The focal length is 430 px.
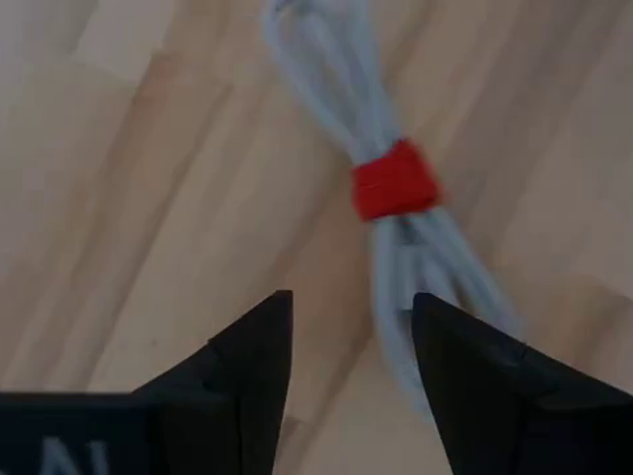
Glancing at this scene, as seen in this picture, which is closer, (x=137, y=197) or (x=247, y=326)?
(x=247, y=326)

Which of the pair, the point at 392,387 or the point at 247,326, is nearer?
the point at 247,326

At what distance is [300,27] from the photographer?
0.12 m

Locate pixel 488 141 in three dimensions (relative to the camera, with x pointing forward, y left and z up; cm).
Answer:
(12.3, -5.0, 2.8)

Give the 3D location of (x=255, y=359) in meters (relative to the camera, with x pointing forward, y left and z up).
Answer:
(0.069, 0.010, -0.020)

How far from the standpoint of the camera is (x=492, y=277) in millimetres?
123

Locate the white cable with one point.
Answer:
[396, 224]

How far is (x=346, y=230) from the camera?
12.5 centimetres

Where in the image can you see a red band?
(396, 181)

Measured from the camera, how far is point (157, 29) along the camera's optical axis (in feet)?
0.41

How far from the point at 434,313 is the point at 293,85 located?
0.243 feet

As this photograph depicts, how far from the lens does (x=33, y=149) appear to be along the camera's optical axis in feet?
0.42

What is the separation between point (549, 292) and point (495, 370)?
0.07 metres

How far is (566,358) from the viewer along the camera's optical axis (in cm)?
12.3

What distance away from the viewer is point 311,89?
120 millimetres

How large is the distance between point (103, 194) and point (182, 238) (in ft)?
0.09

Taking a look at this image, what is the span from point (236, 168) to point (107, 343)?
66mm

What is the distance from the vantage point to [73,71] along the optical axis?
0.420 ft
